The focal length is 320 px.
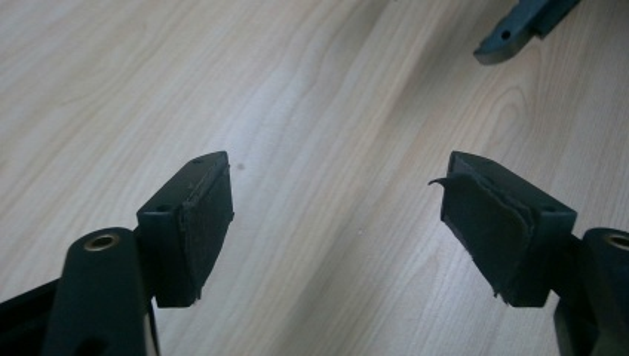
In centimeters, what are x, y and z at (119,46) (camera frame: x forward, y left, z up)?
(21.4, 13.1, 8.8)

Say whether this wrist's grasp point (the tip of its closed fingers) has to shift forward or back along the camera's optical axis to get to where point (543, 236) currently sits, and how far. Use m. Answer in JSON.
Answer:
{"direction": "back", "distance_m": 0.042}

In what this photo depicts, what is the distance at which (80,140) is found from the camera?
0.622ft

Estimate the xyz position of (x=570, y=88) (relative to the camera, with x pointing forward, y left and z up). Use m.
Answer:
(0.196, -0.157, 0.055)

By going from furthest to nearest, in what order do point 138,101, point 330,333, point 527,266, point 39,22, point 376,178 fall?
point 39,22 → point 138,101 → point 376,178 → point 330,333 → point 527,266

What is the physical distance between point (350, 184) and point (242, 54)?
11.3cm

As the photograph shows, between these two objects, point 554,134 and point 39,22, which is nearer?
point 554,134

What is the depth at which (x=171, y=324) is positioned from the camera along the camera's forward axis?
15.3 centimetres

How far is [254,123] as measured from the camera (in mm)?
191

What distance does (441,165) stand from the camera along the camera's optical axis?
17.9 centimetres

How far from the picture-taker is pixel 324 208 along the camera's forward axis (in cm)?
17.2

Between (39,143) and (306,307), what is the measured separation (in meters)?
0.183

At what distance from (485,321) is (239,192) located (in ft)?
0.453

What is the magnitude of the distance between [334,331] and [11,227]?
0.587ft

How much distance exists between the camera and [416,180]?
0.578ft

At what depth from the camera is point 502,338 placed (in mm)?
148

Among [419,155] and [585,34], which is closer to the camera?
[419,155]

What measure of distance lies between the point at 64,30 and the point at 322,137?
19.7 centimetres

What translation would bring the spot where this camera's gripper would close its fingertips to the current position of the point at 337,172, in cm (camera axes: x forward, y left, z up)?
(6.7, -0.3, 0.5)

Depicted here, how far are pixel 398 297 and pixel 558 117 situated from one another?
0.143 meters

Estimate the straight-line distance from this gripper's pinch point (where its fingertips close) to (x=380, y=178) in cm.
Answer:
7.1

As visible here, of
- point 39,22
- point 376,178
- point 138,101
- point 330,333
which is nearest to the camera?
point 330,333

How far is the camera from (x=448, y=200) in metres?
0.104

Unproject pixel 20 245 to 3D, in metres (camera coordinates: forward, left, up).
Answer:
(0.168, 0.155, -0.035)

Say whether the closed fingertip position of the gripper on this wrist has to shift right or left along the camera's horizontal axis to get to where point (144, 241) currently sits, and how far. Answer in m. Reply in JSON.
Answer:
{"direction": "left", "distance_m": 0.048}

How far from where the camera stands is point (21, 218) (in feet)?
0.568

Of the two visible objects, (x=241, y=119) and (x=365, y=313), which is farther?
(x=241, y=119)
